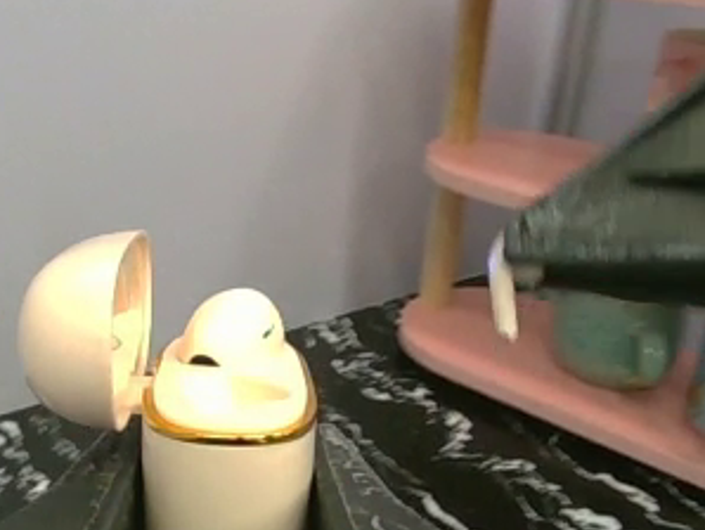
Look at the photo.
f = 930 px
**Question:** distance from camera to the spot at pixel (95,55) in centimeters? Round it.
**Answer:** 68 cm

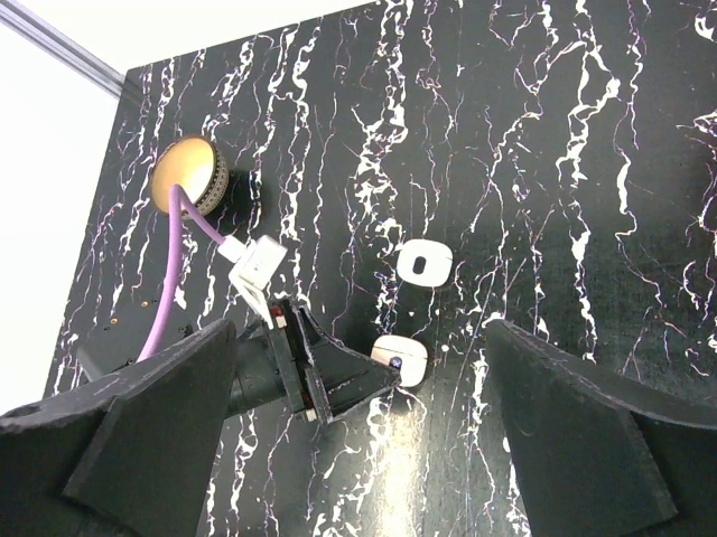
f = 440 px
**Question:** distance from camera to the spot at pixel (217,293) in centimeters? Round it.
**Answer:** 56 cm

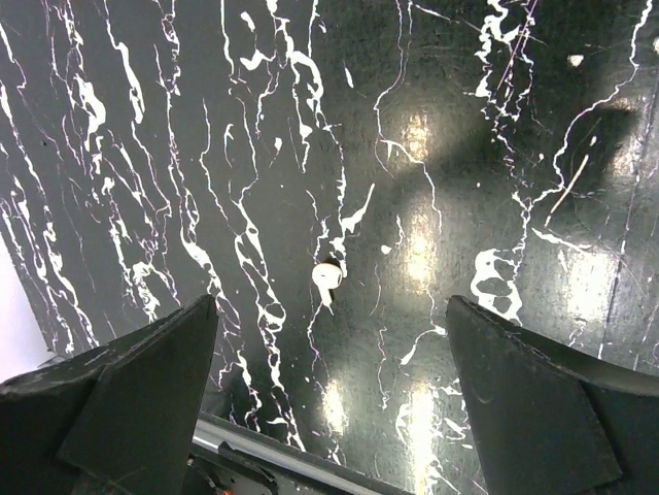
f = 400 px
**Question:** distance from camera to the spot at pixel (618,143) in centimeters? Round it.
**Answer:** 17 cm

